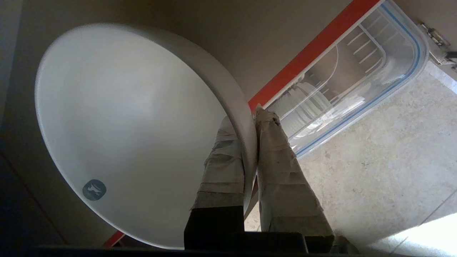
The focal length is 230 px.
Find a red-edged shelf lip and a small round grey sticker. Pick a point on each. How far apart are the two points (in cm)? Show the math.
Red-edged shelf lip: at (308, 53), depth ~ 13.5 cm
Small round grey sticker: at (94, 188), depth ~ 15.2 cm
Gap in the image plane ~ 16.1 cm
Depth gap = 15.2 - 13.5 = 1.7 cm
Total distance = sqrt(gap in the image plane**2 + depth gap**2) = sqrt(16.1**2 + 1.7**2) = 16.2 cm
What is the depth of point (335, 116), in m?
0.316
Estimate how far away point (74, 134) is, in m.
0.145
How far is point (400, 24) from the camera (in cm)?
24.0
